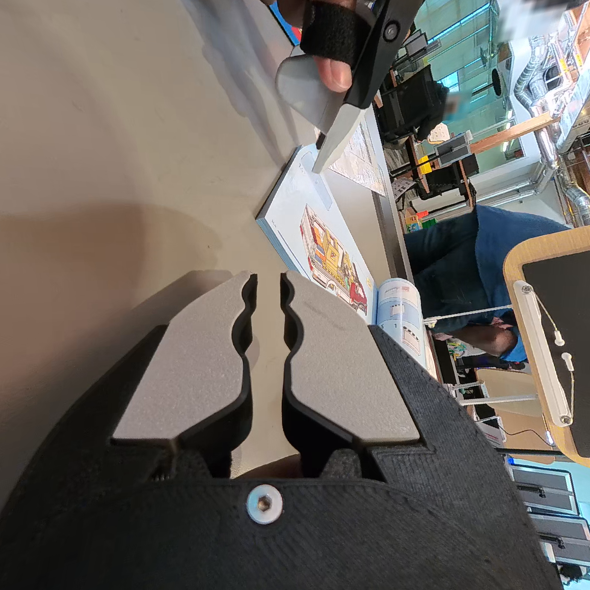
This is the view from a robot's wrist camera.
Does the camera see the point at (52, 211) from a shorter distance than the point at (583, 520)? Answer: yep
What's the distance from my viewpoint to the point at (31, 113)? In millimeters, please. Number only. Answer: 91
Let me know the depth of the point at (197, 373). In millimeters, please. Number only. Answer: 76
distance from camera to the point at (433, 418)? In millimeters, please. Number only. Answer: 70
